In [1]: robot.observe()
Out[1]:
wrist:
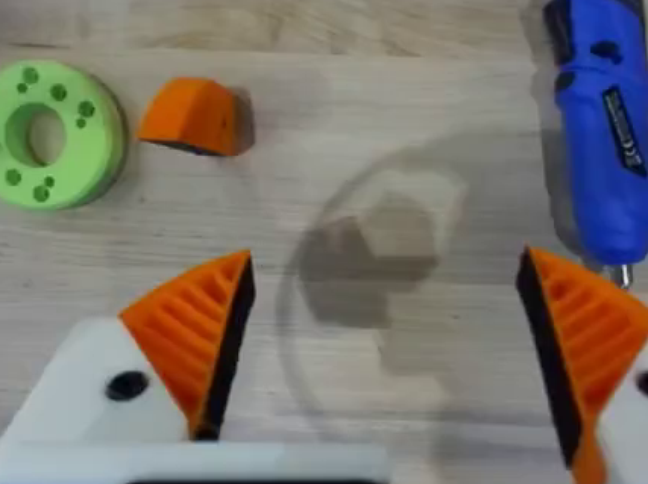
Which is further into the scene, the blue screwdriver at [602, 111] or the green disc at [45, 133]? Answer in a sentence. The farther one is the green disc.
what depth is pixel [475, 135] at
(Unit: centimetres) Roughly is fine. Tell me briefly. Close to 33 cm.
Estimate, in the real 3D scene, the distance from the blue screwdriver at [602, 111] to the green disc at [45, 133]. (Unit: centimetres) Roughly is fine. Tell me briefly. About 33 cm, straight-line.
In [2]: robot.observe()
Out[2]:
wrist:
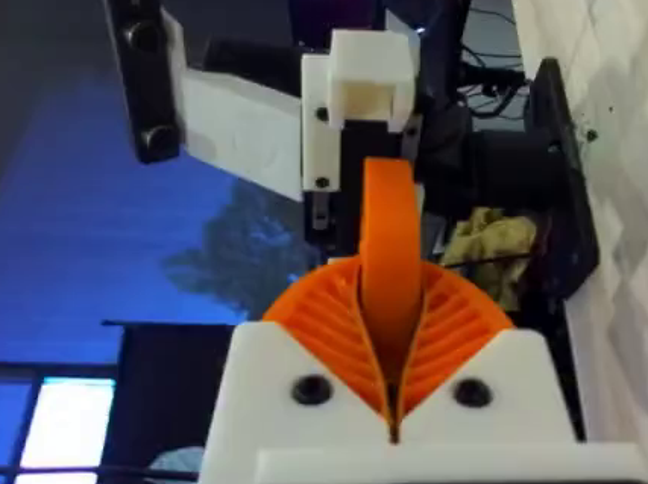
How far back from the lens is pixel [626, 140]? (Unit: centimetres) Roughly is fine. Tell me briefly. Close to 33 cm.
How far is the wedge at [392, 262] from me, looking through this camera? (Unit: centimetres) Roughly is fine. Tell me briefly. Roughly 17 cm.
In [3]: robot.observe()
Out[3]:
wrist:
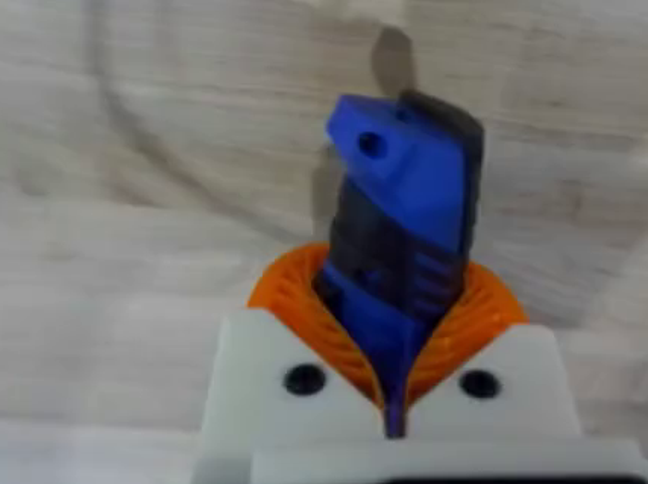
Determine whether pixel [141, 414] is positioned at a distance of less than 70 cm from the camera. Yes
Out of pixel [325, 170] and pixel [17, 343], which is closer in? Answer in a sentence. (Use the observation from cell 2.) The closer one is pixel [325, 170].
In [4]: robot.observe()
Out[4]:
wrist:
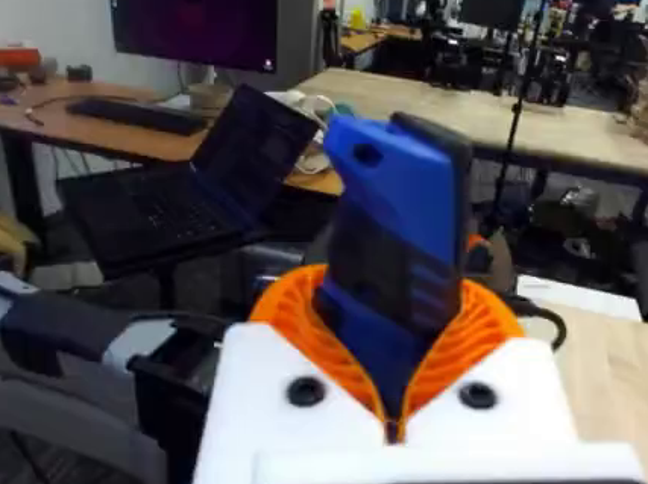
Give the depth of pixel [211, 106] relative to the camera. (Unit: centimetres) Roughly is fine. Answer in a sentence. I'd estimate 192 cm.
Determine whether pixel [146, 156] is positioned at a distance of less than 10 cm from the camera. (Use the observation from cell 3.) No
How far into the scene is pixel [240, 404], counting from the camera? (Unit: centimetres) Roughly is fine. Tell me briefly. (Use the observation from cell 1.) 36 cm, roughly.
